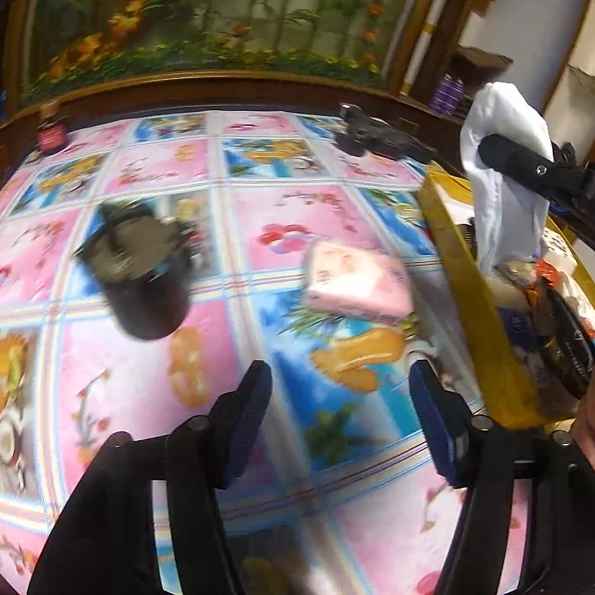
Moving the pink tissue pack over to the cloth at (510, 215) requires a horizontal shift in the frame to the right.
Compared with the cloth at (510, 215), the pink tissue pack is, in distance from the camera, farther.
